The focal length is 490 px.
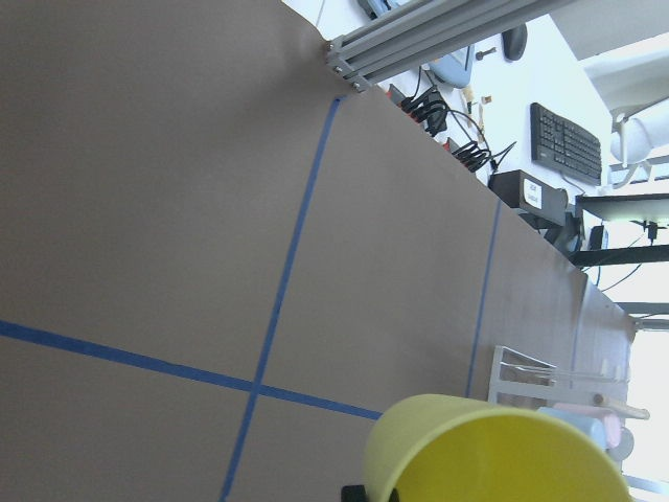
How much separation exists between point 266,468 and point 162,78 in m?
0.385

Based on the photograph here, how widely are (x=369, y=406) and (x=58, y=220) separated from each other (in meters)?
0.402

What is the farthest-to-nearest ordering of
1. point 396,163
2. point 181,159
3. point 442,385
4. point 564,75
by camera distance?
point 564,75 > point 442,385 > point 396,163 > point 181,159

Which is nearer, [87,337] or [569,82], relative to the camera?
[87,337]

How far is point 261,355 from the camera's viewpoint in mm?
493

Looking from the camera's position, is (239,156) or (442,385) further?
(442,385)

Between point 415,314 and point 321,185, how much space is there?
234 millimetres

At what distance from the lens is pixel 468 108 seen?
3.223 feet

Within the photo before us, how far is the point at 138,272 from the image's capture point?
0.412m

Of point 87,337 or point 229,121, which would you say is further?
point 229,121

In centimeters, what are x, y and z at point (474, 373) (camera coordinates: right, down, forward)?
(21.9, 18.9, 76.6)

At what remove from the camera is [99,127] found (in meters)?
0.396

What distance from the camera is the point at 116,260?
1.311ft

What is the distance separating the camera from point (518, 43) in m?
1.101

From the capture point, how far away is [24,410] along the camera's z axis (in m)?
0.349

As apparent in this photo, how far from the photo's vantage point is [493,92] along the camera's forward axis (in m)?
1.067

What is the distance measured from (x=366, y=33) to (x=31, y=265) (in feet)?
1.294

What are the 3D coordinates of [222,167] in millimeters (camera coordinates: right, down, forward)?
(-110, -83, 472)

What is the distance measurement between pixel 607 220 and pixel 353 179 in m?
0.791

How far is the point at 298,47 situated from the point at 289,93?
0.188 feet

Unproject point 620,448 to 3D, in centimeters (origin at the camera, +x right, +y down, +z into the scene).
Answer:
(45.7, 31.2, 77.5)

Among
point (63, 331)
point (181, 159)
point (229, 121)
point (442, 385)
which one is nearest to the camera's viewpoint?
point (63, 331)

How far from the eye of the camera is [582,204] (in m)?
1.015
